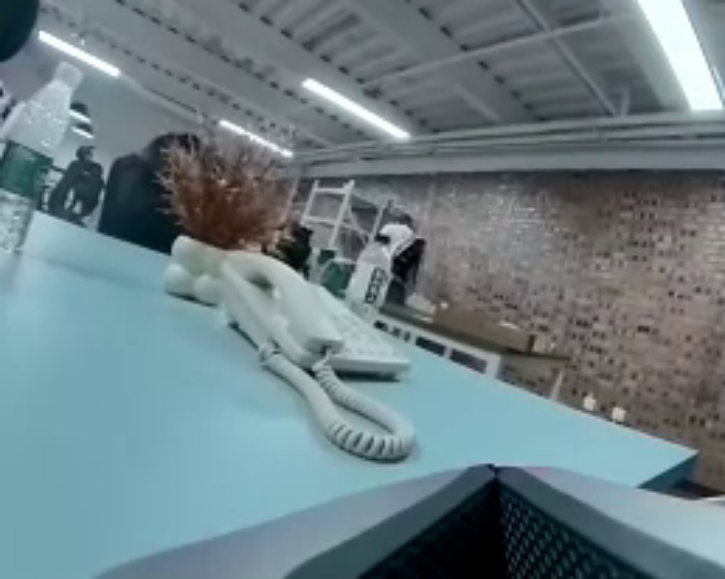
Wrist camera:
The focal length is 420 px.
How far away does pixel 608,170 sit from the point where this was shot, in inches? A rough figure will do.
About 117 in from the camera.
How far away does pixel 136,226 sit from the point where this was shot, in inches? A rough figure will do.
About 55 in from the camera.
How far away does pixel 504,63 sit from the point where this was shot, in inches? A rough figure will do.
About 118 in from the camera.
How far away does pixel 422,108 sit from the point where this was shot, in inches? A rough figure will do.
About 168 in from the camera.
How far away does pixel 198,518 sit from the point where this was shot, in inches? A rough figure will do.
About 6 in from the camera.
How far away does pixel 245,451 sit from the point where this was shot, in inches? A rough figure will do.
About 9 in from the camera.
